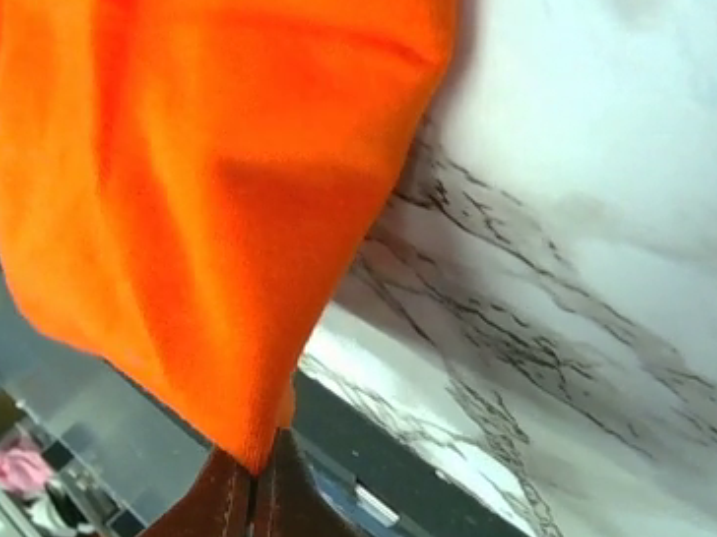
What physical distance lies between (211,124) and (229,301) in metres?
0.026

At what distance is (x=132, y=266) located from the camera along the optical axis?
0.124 m

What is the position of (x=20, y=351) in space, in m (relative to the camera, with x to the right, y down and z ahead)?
(-0.252, 0.061, 0.555)

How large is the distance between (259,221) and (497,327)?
45 mm

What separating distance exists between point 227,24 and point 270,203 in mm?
26

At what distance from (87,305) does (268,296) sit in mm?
42

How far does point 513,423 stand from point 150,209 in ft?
0.252

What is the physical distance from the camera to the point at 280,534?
3.55 inches

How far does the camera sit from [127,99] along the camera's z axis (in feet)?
0.402

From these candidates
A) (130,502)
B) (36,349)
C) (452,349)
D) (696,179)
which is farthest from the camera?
(130,502)

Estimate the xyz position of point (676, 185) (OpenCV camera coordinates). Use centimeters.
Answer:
(3.6, -0.9, 9.1)

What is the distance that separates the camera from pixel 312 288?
0.386 ft

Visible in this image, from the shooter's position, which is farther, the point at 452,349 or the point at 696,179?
the point at 452,349

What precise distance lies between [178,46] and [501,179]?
2.02 inches

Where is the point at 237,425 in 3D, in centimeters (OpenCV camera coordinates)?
(-2.0, 2.5, 12.2)

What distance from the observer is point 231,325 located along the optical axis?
0.119 meters

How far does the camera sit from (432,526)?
20.9 centimetres

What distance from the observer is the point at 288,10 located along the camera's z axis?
107mm

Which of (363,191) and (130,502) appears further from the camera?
(130,502)

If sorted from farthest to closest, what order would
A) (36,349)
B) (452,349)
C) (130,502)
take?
(130,502)
(36,349)
(452,349)

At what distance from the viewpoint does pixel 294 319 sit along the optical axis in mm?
118

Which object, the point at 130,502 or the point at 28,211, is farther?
the point at 130,502

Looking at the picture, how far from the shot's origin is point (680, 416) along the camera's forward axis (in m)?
0.114
